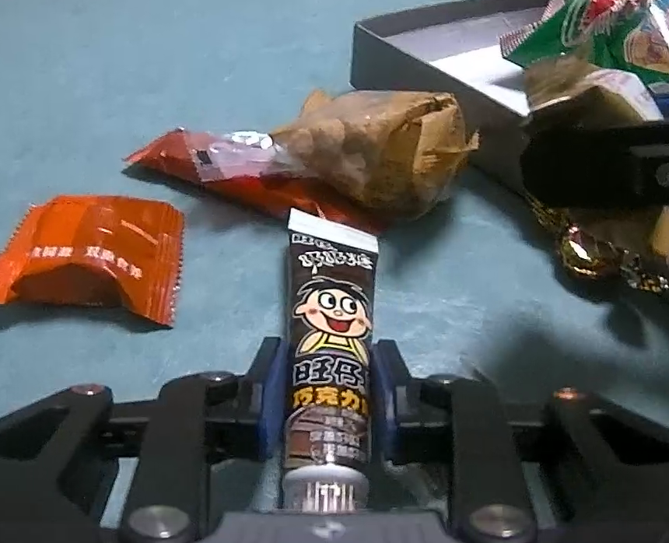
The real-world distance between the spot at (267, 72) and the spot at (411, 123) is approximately 16.7 cm.
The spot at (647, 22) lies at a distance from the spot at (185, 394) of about 31.0 cm.
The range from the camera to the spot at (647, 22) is 27.6 cm.
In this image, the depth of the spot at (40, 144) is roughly 29.4 cm.
